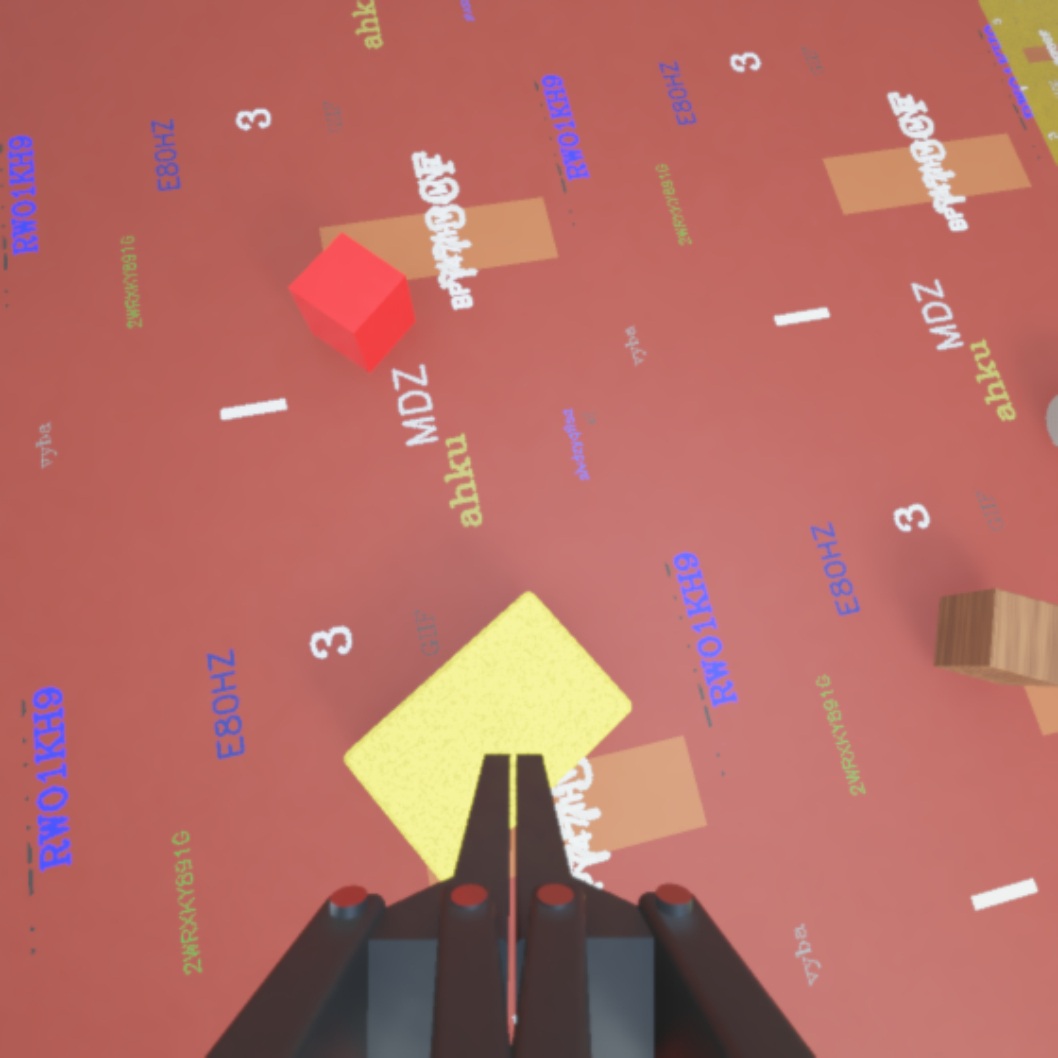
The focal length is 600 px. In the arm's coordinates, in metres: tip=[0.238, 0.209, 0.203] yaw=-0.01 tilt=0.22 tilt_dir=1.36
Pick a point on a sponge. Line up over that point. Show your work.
Sponge: pixel (480, 713)
Where the gripper would land: (501, 731)
Error right in the image ≈ -0.008 m
Error up in the image ≈ 0.007 m
Image right, in the arm's axes = (cos(yaw), sin(yaw)) = (cos(-0.01), sin(-0.01)) = (1.000, -0.010)
Image up, in the arm's axes = (-sin(yaw), cos(yaw)) = (0.010, 1.000)
Move = error right × image right + error up × image up = -0.008 × (1.000, -0.010) + 0.007 × (0.010, 1.000) = (-0.008, 0.007) m
New position = tip + move = (0.238, 0.209) + (-0.008, 0.007) = (0.230, 0.216) m
Length of the move = √((-0.008)² + 0.007²) = 0.011 m
Already lined up (within 0.02 m)? 0.011 < 0.02, so yes
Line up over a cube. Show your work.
Cube: pixel (354, 301)
Where the gripper would land: (501, 731)
Error right in the image ≈ -0.071 m
Error up in the image ≈ 0.193 m
Image right, in the arm's axes = (cos(yaw), sin(yaw)) = (cos(-0.01), sin(-0.01)) = (1.000, -0.010)
Image up, in the arm's axes = (-sin(yaw), cos(yaw)) = (0.010, 1.000)
Move = error right × image right + error up × image up = -0.071 × (1.000, -0.010) + 0.193 × (0.010, 1.000) = (-0.069, 0.194) m
New position = tip + move = (0.238, 0.209) + (-0.069, 0.194) = (0.169, 0.403) m
Length of the move = √((-0.069)² + 0.194²) = 0.206 m
Already lined up (within 0.02 m)? 0.206 ≥ 0.02, so no
